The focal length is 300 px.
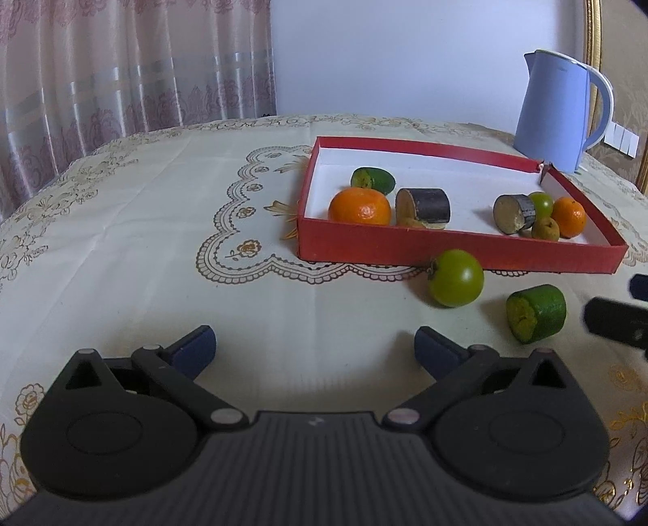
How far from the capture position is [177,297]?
176mm

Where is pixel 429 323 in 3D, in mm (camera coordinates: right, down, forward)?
(64, 38, 161)

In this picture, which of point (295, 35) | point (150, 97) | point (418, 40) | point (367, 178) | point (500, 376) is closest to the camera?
point (500, 376)

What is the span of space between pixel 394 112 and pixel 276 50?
1.845 ft

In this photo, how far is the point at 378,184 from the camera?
0.829ft

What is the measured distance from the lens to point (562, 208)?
220 millimetres

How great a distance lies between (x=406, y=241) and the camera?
18.3 cm

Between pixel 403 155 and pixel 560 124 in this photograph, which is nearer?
pixel 403 155

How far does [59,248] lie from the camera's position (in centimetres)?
21.8

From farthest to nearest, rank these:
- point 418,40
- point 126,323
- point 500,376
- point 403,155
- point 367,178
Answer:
point 418,40
point 403,155
point 367,178
point 126,323
point 500,376

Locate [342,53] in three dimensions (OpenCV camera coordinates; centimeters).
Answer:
(9.9, -78.9, 97.5)

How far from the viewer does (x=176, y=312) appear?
16.7cm

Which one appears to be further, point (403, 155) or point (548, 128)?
point (548, 128)

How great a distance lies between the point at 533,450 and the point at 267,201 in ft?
0.881

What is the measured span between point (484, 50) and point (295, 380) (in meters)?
1.192

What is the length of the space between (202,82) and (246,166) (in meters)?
0.740

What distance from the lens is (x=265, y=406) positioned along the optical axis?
12.3cm

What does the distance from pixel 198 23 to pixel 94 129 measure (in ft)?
1.587

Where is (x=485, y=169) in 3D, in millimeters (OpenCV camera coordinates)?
(210, -109, 323)

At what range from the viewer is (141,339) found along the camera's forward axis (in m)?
0.148

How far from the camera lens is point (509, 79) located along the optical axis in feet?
2.618

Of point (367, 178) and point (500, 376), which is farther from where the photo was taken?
point (367, 178)

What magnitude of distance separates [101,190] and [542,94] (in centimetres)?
73.2
